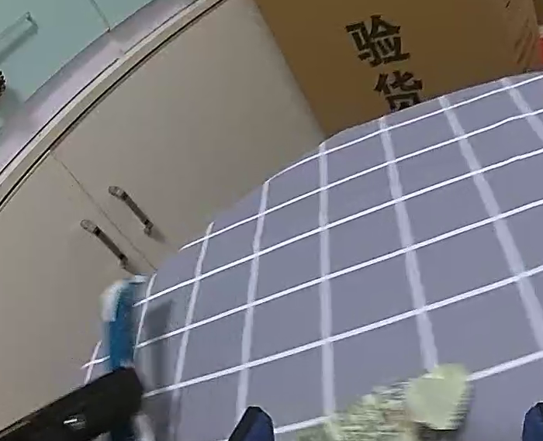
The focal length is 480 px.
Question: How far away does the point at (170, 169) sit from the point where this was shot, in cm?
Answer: 80.6

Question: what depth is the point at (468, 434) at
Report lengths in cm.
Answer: 12.2

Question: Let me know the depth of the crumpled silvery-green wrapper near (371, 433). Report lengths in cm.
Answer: 13.5

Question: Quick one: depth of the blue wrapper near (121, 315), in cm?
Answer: 20.9

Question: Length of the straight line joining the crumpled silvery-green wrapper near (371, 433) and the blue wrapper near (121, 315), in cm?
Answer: 12.6

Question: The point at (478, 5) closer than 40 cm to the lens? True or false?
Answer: false

